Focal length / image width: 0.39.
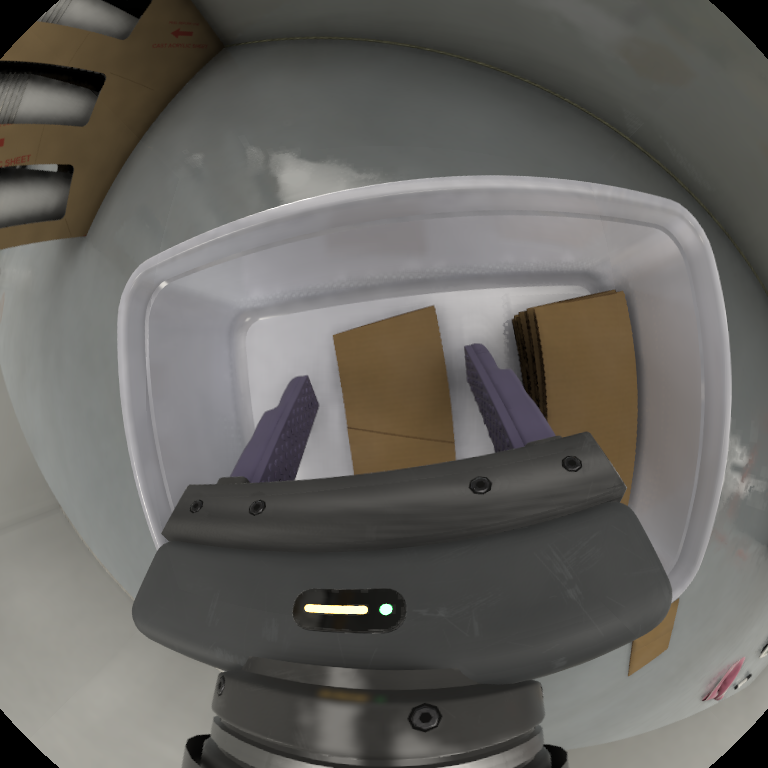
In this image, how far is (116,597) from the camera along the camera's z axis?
114.0 cm

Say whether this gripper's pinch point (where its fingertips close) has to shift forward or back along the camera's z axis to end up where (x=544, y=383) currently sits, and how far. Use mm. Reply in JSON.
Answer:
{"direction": "back", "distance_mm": 22}

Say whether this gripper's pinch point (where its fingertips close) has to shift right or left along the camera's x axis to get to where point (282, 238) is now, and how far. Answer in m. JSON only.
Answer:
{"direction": "left", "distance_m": 0.037}

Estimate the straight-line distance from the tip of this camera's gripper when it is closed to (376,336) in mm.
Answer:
25

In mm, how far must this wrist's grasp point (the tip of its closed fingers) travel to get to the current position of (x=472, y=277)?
73

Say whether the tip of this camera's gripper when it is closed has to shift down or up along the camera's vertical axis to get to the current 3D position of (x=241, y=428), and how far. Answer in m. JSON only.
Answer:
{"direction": "down", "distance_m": 0.032}

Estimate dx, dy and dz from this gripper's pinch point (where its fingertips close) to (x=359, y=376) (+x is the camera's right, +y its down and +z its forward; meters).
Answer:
(-0.015, -0.001, 0.012)

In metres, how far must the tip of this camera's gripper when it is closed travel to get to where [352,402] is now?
0.03

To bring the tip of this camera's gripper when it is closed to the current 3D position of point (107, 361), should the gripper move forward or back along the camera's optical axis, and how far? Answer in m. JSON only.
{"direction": "forward", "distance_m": 0.046}

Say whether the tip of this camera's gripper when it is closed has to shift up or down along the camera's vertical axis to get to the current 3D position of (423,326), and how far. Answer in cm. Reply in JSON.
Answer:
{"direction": "up", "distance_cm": 2.7}

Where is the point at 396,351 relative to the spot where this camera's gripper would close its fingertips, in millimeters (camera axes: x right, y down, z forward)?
(5, -14, 9)

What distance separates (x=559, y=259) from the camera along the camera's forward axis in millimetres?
129

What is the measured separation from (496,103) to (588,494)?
0.852 ft

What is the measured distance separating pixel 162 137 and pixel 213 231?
11.70 inches

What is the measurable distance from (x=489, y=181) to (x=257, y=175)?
185 mm

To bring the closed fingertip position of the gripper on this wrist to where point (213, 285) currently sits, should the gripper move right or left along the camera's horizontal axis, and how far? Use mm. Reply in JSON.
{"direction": "left", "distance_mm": 81}

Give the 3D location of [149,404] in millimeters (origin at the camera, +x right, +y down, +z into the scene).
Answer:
(-104, 9, 106)

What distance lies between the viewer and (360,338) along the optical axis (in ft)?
0.54

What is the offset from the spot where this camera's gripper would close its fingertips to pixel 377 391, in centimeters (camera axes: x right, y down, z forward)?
(-0.5, 0.8, 1.1)

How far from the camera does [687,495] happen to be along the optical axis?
82 mm
